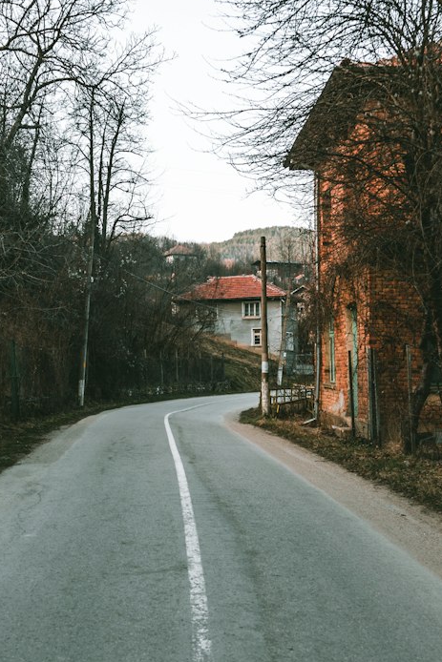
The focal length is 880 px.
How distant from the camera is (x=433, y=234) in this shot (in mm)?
13026

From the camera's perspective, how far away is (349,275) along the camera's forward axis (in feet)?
56.1

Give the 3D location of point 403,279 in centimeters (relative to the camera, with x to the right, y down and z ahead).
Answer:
(305, -84, 1505)

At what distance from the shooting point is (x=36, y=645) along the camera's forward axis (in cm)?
506

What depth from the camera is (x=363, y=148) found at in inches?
536

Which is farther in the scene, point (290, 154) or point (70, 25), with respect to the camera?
point (70, 25)

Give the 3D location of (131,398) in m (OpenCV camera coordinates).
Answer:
(-4.49, 3.37, 43.76)

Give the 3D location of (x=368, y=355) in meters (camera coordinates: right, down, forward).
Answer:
(2.89, 0.49, 17.59)

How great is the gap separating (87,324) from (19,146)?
943 centimetres

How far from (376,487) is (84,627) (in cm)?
705

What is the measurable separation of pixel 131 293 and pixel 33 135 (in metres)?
17.3

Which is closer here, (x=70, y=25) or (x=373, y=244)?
(x=373, y=244)

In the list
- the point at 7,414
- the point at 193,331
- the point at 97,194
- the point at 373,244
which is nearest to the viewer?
the point at 373,244

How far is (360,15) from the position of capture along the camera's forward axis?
455 inches

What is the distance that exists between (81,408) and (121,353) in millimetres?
9660

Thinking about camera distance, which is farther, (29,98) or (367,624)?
(29,98)

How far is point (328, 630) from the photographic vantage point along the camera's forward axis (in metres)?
5.39

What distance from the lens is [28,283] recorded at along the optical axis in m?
28.7

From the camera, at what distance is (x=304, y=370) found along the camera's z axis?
59.1 m

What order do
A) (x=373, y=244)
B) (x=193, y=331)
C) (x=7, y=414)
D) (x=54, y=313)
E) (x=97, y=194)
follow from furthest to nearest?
(x=193, y=331) > (x=97, y=194) > (x=54, y=313) > (x=7, y=414) > (x=373, y=244)

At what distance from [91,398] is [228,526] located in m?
30.5

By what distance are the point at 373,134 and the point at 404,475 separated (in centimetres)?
496

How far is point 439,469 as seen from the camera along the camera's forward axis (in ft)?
42.4
